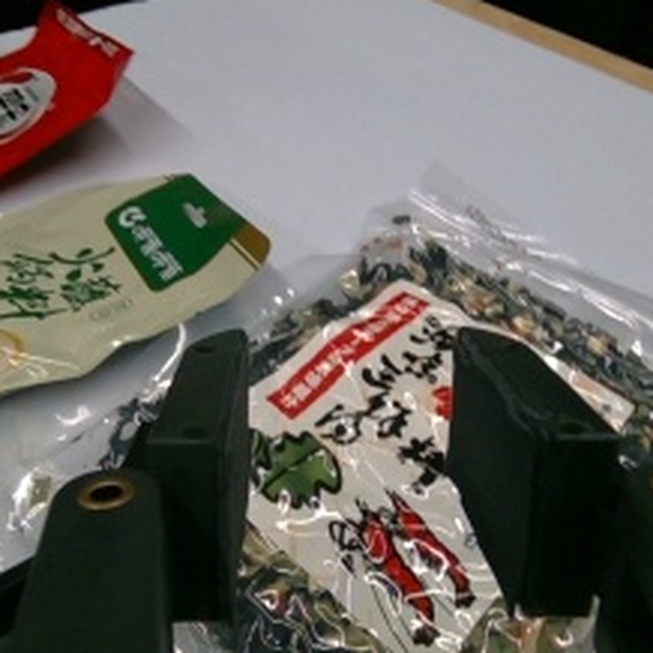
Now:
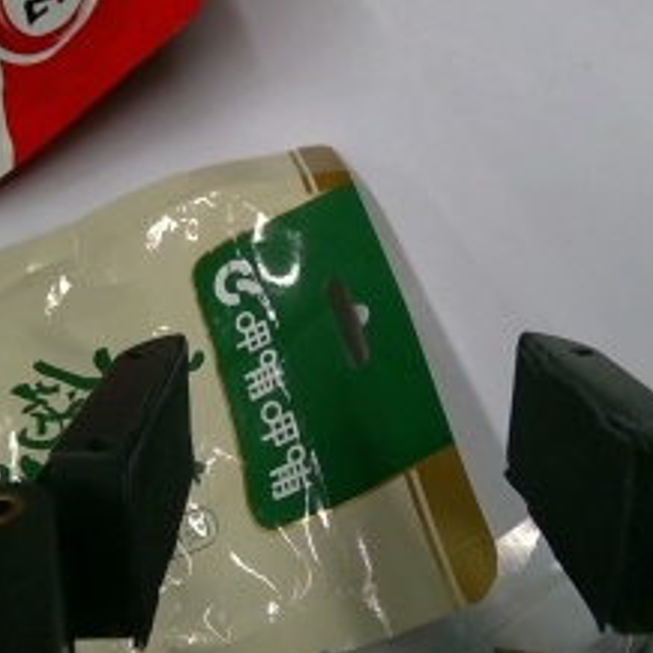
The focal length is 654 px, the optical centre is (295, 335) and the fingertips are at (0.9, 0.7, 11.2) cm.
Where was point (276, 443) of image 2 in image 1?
[161, 264]
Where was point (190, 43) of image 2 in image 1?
[88, 142]
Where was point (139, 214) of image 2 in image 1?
[70, 200]
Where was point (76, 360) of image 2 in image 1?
[38, 254]
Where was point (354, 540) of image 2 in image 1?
[206, 277]
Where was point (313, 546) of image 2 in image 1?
[184, 288]
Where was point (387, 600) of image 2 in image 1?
[224, 286]
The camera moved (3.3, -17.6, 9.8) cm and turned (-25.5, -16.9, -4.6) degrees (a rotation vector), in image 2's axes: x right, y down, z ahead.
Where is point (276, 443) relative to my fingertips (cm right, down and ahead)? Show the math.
Same point in image 1: (161, 264)
Lens distortion: small
Corrected for the turn = (161, 264) rotated by (25.5, 16.9, 4.6) degrees = (373, -71)
Parallax in y = -71 - 443 = -514 px
Pixels from centre = -71 - 335 = -406 px
Depth = (focal length * move down - pixels from centre * move ahead) / parallax = (654 * (-17.6) - (-406) * 9.8) / (-514) = (-11510.4 - (-3978.8)) / (-514) = -7531.6 / (-514) = 14.7 cm
Right of the camera = (x - centre x) * depth / focal length = (276 - 295) * 14.7 / 654 = -0.4 cm
Down from the camera = (y - centre y) * depth / focal length = (443 - 335) * 14.7 / 654 = 2.4 cm
From the fingertips = (right, down, depth) - fingertips = (-0.4, 2.4, 14.7) - (0.9, 0.7, 11.2) = (-1.3, 1.7, 3.5) cm
Between the fingers? no
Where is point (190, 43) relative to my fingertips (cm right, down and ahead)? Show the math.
Same point in image 1: (88, 142)
Lens distortion: small
Corrected for the turn = (88, 142) rotated by (25.5, 16.9, 4.6) degrees = (295, -244)
Parallax in y = -244 - 43 = -287 px
Pixels from centre = -244 - 335 = -579 px
Depth = (focal length * move down - pixels from centre * move ahead) / parallax = (654 * (-17.6) - (-579) * 9.8) / (-287) = (-11510.4 - (-5674.2)) / (-287) = -5836.2 / (-287) = 20.3 cm
Right of the camera = (x - centre x) * depth / focal length = (190 - 295) * 20.3 / 654 = -3.3 cm
Down from the camera = (y - centre y) * depth / focal length = (43 - 335) * 20.3 / 654 = -9.1 cm
From the fingertips = (right, down, depth) - fingertips = (-3.3, -9.1, 20.3) - (0.9, 0.7, 11.2) = (-4.2, -9.8, 9.1) cm
Between the fingers? no
